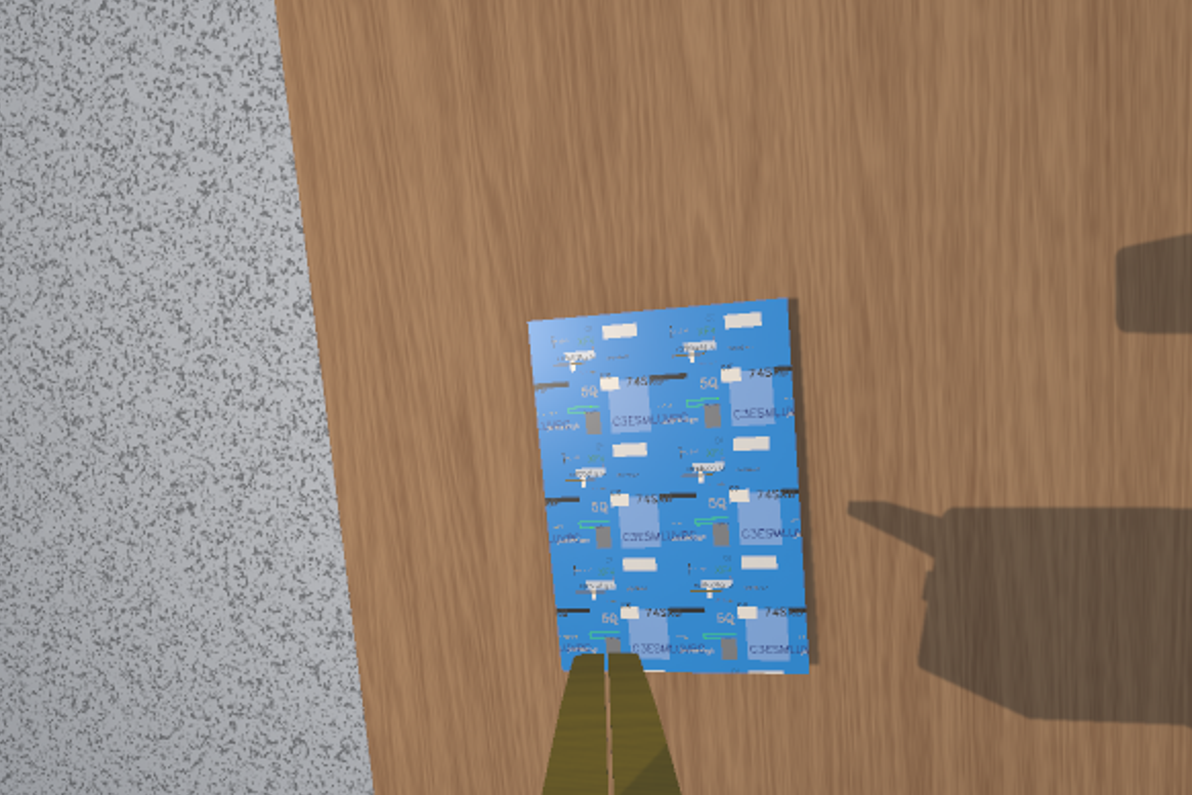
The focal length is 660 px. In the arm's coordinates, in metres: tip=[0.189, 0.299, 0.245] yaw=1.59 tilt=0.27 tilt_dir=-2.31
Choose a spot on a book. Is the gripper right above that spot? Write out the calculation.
Book: at (674, 486)
Going straight down, the gripper lands at: (669, 484)
Offset right in the image ≈ 0.002 m
Offset up in the image ≈ -0.001 m
Image right, in the arm's axes = (cos(yaw), sin(yaw)) = (cos(1.59), sin(1.59)) = (-0.019, 1.000)
Image up, in the arm's axes = (-sin(yaw), cos(yaw)) = (-1.000, -0.019)
Move = offset right · image right + offset up · image up = 0.002 · (-0.019, 1.000) + (-0.001) · (-1.000, -0.019) = (0.001, 0.002) m
Target = tip + move = (0.189, 0.299) + (0.001, 0.002) = (0.190, 0.301) m
Distance to move = √(0.001² + 0.002²) = 0.002 m
Lined up (within 0.02 m)? 0.002 < 0.02, so yes
